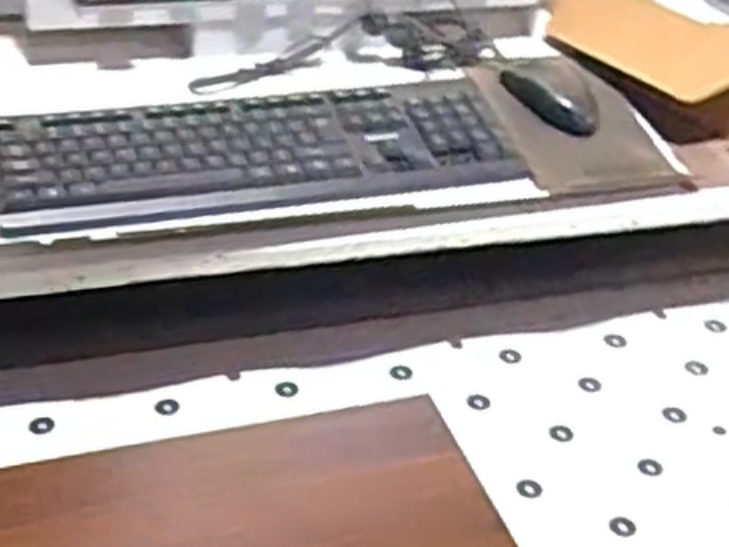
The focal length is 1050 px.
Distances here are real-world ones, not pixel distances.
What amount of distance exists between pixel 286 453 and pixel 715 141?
19.45 inches

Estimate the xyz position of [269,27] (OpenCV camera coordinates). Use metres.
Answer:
(-0.087, -0.223, 0.953)

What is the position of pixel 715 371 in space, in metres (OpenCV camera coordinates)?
(0.288, 0.082, 0.889)

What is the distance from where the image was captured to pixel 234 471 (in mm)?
674

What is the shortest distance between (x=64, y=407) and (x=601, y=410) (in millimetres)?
437

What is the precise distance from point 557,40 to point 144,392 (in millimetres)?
510

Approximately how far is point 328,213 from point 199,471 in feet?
0.828

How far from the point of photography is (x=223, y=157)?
83.1 cm

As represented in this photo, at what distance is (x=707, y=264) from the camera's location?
1.352 metres

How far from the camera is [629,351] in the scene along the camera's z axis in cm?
90.9

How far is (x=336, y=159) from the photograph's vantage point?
2.807 feet

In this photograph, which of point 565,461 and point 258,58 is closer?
point 565,461

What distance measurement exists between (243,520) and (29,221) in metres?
0.300

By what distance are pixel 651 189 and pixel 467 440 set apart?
257mm

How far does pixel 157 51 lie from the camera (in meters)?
0.994

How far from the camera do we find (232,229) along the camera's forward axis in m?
0.822

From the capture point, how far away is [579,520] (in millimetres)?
763

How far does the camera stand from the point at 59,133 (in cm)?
84.3

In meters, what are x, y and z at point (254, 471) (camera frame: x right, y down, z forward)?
(-0.071, 0.128, 0.672)
